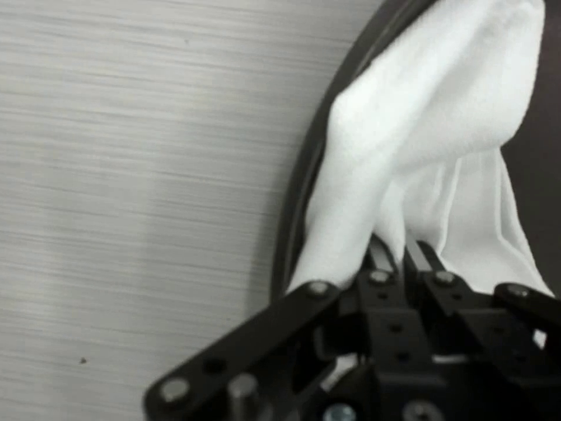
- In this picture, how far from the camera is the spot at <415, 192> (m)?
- 0.162 m.
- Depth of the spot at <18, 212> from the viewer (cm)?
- 21.1 cm.
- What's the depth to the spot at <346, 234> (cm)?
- 13.5 cm.
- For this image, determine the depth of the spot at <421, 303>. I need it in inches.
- 5.0 in.
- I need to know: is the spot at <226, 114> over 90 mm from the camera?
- Yep.
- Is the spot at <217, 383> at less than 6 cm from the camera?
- Nope.
